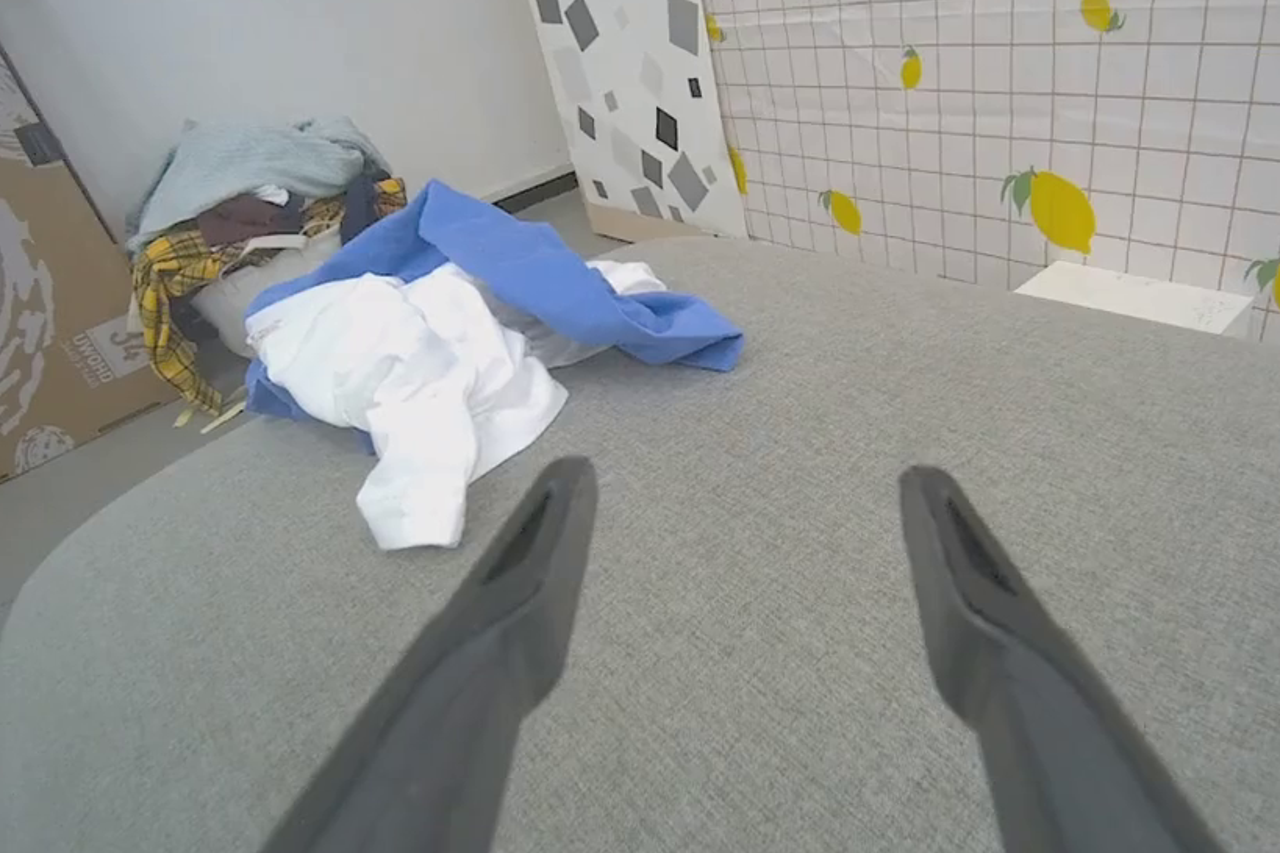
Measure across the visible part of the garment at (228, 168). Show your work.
Real size ≈ 38.9 cm
Opposite edges: (147, 192), (360, 131)
Apparent size = √((360 - 147)² + (192 - 131)²) = 222 px
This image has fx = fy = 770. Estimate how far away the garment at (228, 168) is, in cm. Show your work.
Distance from the camera = focal length · real size / apparent size = 770 · 38.9 / 222 = 134.9 cm
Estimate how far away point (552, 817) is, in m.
0.209
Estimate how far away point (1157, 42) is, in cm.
73.9
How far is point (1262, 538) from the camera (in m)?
0.238
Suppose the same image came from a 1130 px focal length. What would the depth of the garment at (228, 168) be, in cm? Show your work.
Distance from the camera = focal length · real size / apparent size = 1130 · 38.9 / 222 = 198.0 cm
